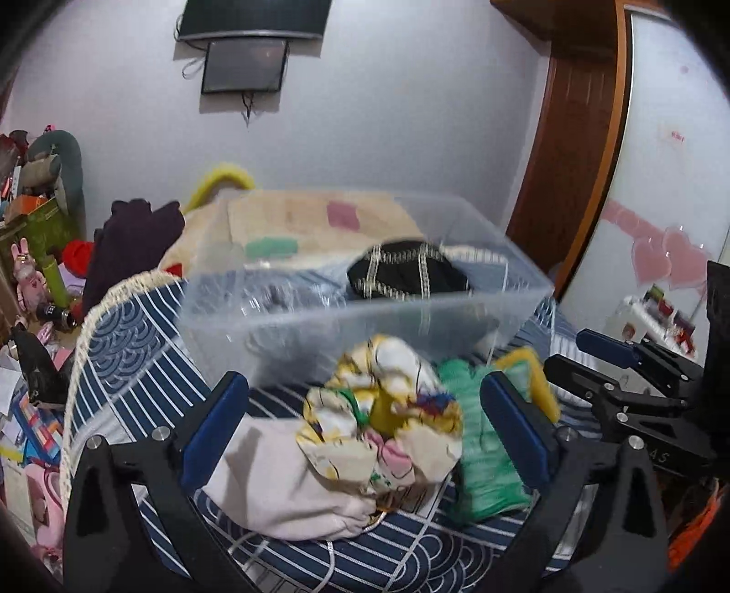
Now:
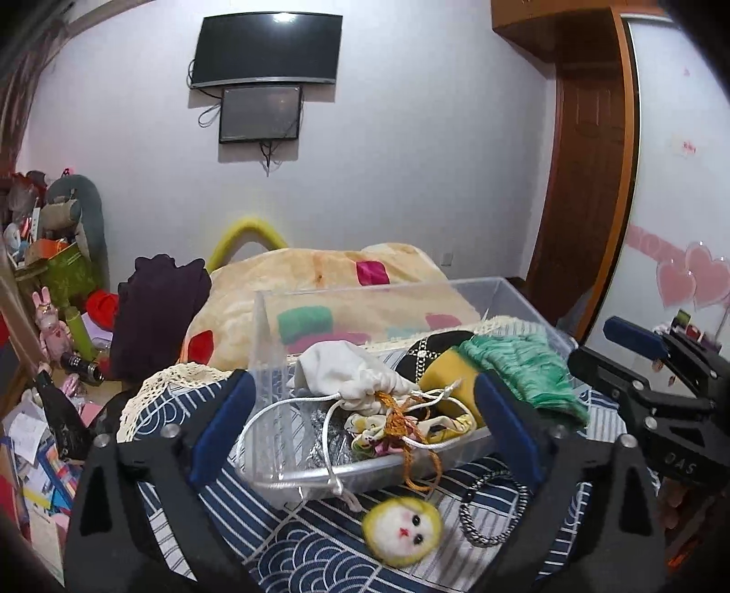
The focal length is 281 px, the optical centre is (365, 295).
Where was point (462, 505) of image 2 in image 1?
hidden
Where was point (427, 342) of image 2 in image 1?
[382, 245]
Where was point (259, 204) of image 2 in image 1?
[237, 153]
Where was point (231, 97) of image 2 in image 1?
[217, 49]
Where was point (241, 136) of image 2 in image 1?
[223, 87]
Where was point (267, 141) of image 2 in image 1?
[249, 92]
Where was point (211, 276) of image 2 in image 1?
[185, 217]
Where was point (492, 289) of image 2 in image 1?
[455, 210]
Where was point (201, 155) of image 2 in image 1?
[183, 106]
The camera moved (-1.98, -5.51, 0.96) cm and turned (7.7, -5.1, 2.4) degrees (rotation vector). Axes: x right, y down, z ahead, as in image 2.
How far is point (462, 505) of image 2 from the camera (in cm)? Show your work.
In image 1: hidden, so can't triangulate
Depth ≈ 15.5 cm
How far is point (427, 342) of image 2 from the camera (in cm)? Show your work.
In image 1: (382, 245)
Lens distortion: small
Without the rotation = (382, 245) rotated by (-7.7, 5.1, -2.4) degrees = (406, 282)
Disparity in y = 282 - 342 = -60 px
Pixels from centre = 282 - 295 = -13 px
Depth = (focal length × move down - pixels from centre × move ahead) / disparity = (281 × (-5.51) - (-13) × 0.96) / (-60) = (-1548.31 - (-12.48)) / (-60) = -1535.83 / (-60) = 25.6 cm
